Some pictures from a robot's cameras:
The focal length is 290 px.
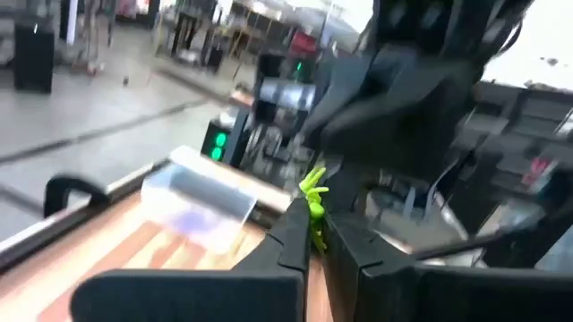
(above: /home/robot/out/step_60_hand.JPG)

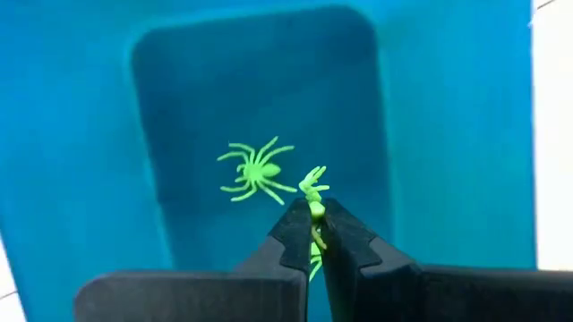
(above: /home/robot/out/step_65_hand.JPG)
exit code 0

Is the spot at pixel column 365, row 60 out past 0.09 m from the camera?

Yes.

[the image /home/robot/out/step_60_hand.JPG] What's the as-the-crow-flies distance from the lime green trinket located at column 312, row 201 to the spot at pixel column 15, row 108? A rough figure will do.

Roughly 3.1 m.

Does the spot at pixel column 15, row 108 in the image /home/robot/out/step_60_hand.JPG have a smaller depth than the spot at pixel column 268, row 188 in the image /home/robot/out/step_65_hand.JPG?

No.

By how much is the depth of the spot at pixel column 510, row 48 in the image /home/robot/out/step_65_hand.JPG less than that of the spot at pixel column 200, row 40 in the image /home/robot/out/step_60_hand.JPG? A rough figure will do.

5.2 m.

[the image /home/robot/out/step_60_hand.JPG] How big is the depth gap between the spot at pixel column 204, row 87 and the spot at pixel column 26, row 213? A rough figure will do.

Roughly 3.4 m.

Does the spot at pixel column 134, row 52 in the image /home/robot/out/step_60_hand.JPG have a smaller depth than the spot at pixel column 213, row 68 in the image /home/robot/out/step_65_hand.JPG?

No.

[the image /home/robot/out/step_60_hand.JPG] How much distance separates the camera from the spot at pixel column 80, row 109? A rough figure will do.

Roughly 2.6 m.

